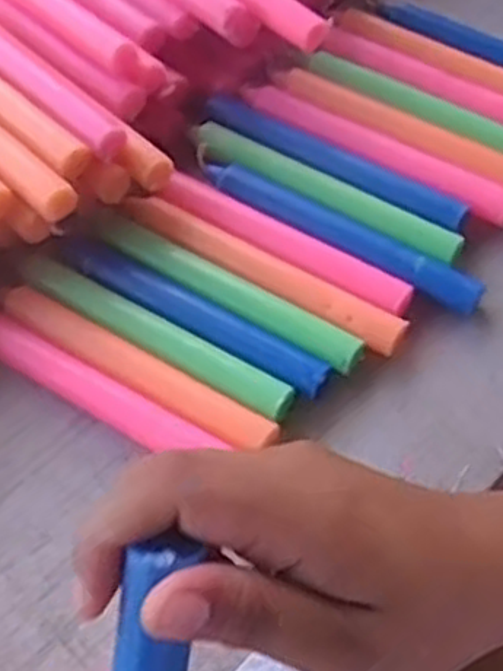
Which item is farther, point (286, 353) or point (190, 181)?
point (190, 181)

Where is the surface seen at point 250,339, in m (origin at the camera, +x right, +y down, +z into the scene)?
(0.000, 0.002, 0.449)

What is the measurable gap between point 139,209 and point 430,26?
0.20 metres

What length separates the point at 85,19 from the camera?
0.49m

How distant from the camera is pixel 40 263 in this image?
0.48 meters

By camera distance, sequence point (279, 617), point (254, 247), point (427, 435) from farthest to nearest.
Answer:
point (254, 247) > point (427, 435) > point (279, 617)

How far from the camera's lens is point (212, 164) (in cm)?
50.5

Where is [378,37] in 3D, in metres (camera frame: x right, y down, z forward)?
(0.075, -0.176, 0.533)

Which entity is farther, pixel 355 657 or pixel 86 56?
pixel 86 56

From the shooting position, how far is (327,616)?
229 millimetres

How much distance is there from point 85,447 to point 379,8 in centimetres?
31.2

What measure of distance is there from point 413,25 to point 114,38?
0.579 feet

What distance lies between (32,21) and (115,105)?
73 millimetres

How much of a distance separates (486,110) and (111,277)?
0.23 m

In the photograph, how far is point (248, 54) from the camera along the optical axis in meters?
0.53

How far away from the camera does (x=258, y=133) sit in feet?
1.68

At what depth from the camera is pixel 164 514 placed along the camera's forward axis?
0.745 feet

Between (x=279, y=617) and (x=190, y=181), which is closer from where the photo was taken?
(x=279, y=617)

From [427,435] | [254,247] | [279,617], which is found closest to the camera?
[279,617]

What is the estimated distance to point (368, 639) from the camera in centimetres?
23.3

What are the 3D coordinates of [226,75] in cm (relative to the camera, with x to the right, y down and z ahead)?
(-1.4, -15.1, 53.3)

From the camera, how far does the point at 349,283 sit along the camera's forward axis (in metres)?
0.46

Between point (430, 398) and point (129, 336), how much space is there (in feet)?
0.49
